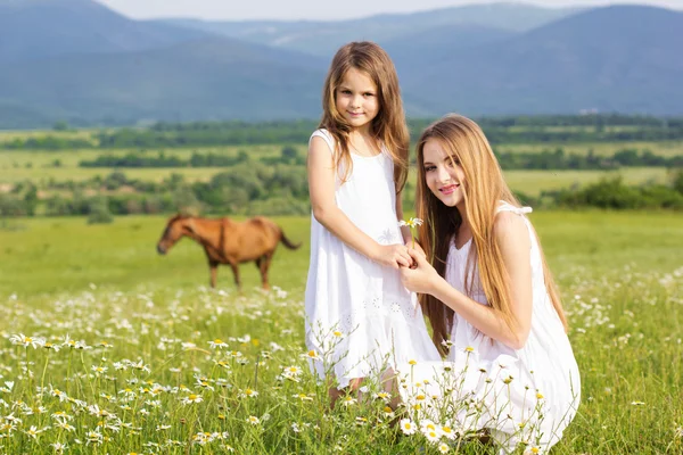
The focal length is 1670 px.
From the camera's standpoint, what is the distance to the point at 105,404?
7176 millimetres

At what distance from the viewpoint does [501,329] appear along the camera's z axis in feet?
26.2

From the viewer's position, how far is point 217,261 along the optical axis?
107 ft

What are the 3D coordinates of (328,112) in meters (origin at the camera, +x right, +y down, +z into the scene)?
(-0.07, -0.62, 9.02)

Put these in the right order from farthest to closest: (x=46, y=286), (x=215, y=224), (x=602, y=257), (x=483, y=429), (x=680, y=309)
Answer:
(x=46, y=286) → (x=602, y=257) → (x=215, y=224) → (x=680, y=309) → (x=483, y=429)

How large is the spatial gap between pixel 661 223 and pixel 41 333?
205 ft

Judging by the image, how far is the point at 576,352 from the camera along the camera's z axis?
1143 cm

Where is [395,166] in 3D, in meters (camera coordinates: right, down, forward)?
(0.30, -0.34, 9.35)

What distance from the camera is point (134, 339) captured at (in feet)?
42.8

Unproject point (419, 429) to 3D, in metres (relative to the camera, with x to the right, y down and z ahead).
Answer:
(0.29, 0.75, 6.21)

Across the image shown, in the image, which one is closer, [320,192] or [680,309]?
[320,192]

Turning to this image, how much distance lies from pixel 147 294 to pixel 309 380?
16.2 metres

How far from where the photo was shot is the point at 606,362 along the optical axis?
1102cm

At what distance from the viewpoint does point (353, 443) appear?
6.46 m

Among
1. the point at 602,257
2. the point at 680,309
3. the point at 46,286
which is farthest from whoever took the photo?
the point at 46,286

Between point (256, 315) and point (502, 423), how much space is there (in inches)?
348

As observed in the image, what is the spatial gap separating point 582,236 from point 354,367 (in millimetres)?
62261

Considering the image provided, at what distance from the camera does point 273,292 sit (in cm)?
2175

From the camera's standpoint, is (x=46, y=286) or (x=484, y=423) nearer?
(x=484, y=423)

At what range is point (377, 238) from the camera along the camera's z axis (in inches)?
346

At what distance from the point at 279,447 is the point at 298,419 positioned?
57 cm

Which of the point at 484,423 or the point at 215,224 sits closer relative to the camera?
the point at 484,423

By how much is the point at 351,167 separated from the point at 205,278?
45089 mm
